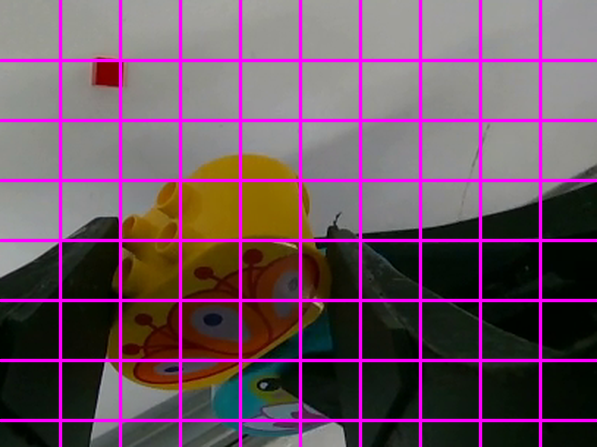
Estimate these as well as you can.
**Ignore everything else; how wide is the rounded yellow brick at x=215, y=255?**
The rounded yellow brick at x=215, y=255 is roughly 4.6 cm across.

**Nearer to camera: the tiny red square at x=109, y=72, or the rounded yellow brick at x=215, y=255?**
Depth-wise, of the tiny red square at x=109, y=72 and the rounded yellow brick at x=215, y=255, the nearer is the rounded yellow brick.

